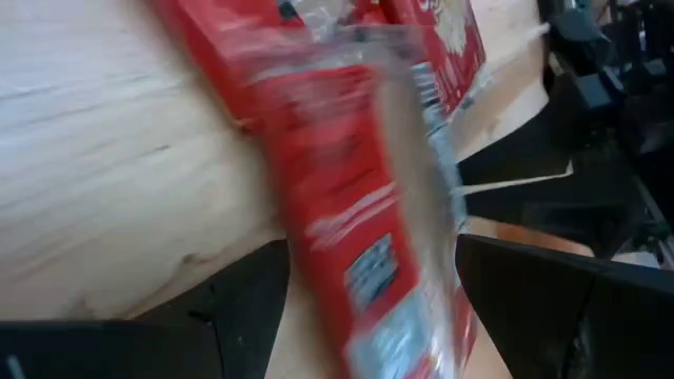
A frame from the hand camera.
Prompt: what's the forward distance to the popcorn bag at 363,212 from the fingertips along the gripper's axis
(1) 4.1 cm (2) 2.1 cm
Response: (2) 2.1 cm

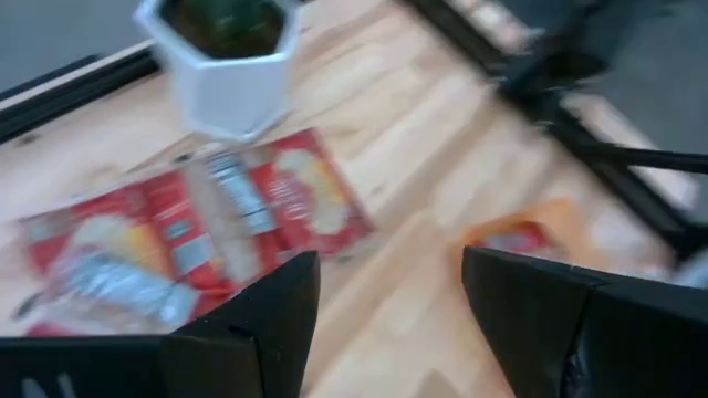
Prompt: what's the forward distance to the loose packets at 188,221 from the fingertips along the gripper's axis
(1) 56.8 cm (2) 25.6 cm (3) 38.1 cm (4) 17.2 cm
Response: (2) 25.6 cm

